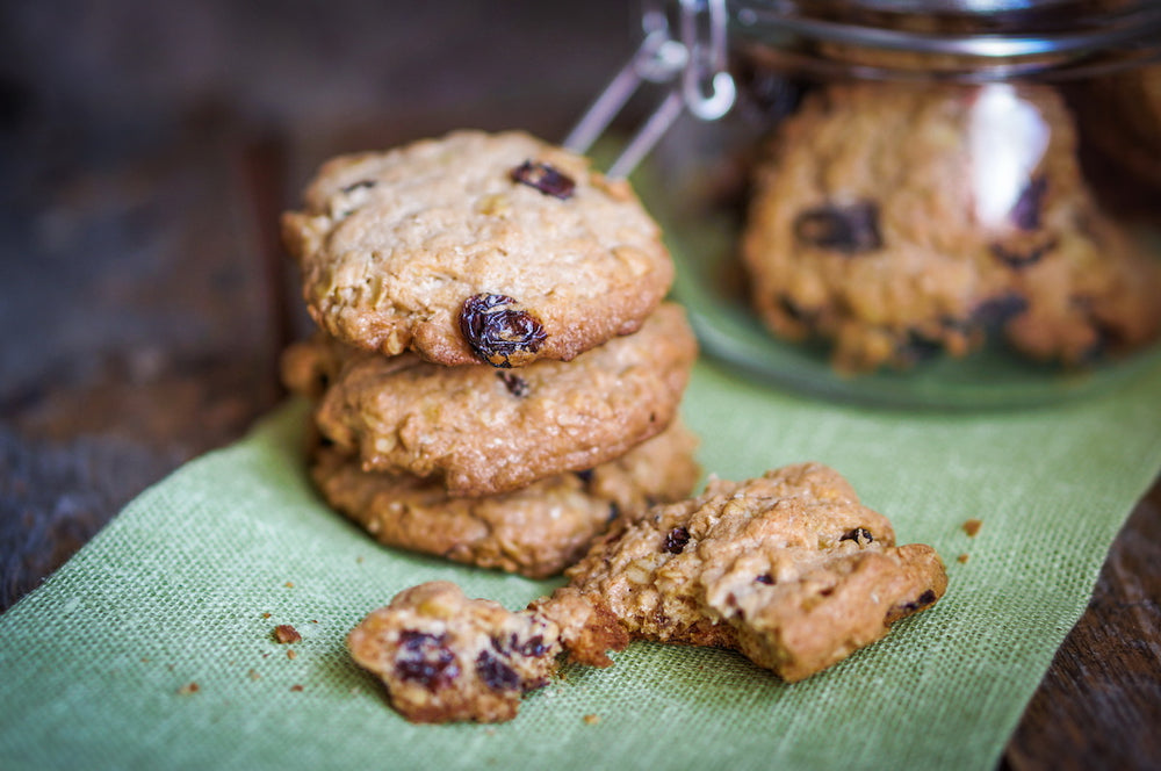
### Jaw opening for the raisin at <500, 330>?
1 cm

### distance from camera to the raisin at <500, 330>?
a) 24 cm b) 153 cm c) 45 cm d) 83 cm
a)

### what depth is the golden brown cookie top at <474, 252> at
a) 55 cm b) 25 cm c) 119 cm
b)

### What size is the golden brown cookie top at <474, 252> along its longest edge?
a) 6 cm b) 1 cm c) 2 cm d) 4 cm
a)

